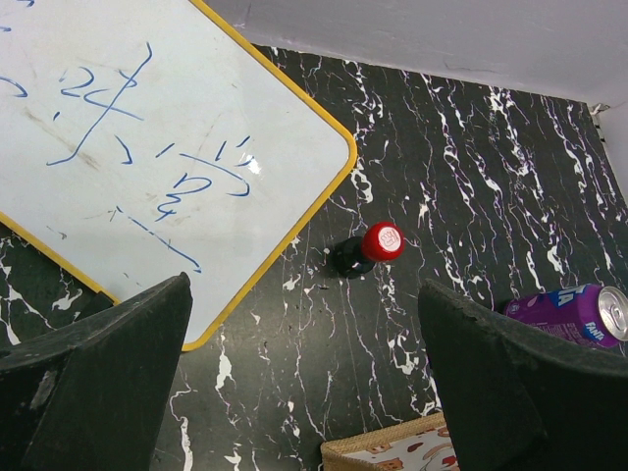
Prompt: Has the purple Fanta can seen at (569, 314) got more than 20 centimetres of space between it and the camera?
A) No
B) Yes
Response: B) Yes

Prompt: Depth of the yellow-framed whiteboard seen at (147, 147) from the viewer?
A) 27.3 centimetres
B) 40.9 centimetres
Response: A) 27.3 centimetres

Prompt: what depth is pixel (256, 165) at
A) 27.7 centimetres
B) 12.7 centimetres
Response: A) 27.7 centimetres

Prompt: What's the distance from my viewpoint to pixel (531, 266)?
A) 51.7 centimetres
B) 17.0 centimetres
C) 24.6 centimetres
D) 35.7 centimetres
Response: A) 51.7 centimetres

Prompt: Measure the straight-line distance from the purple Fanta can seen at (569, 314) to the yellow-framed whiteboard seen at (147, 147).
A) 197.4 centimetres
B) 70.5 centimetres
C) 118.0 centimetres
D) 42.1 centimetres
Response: D) 42.1 centimetres

